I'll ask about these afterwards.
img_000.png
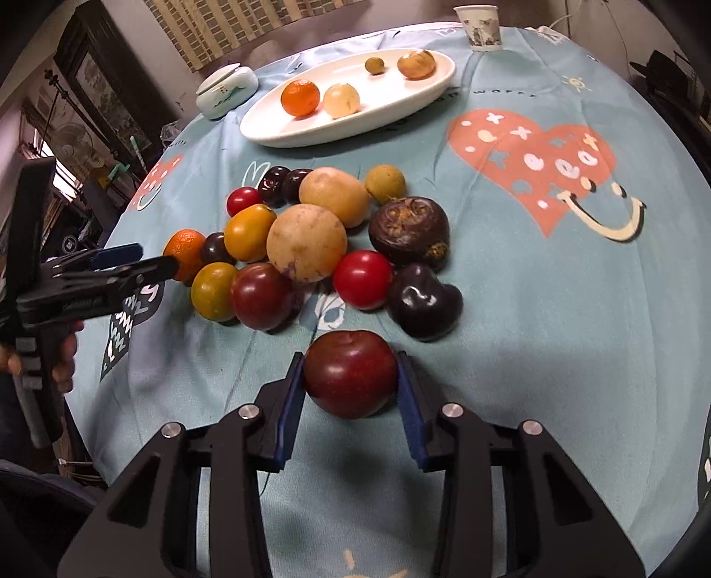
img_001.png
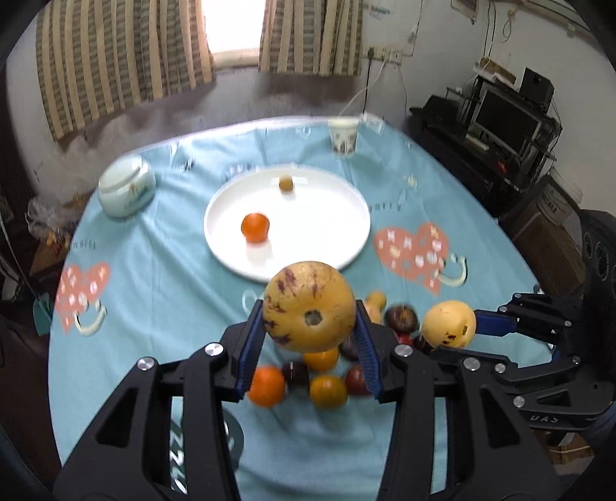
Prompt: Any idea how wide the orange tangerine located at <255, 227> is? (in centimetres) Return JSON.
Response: {"answer_cm": 4.0}

